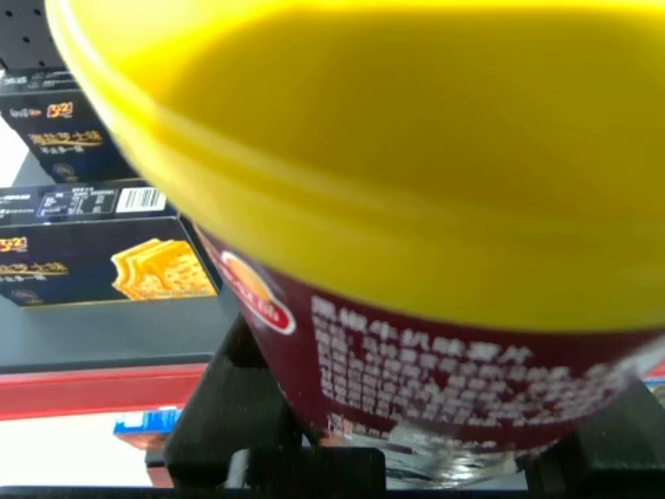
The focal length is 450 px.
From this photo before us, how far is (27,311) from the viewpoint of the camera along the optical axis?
374 millimetres

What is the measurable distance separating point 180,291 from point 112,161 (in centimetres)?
15.7

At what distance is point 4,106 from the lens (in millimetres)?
384

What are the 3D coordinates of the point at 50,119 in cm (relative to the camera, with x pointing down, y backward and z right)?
(-10.9, -39.5, -23.5)

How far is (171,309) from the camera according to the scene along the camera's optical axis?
0.38 metres

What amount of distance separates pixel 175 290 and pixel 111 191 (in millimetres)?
98

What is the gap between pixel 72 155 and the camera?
429mm

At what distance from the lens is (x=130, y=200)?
30.2 centimetres

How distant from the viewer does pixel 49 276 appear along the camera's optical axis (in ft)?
1.12

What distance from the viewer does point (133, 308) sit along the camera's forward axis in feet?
1.23

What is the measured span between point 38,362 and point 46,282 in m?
0.06

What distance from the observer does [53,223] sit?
0.30 meters

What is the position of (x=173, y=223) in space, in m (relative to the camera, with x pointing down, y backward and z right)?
(-0.017, -0.302, -0.102)

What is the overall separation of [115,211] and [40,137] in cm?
17.5

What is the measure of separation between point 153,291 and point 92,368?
70 millimetres

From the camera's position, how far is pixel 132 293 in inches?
14.54

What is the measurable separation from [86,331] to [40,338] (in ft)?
0.11

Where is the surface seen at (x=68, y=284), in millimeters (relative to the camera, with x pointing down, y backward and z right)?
(27, -351, -197)
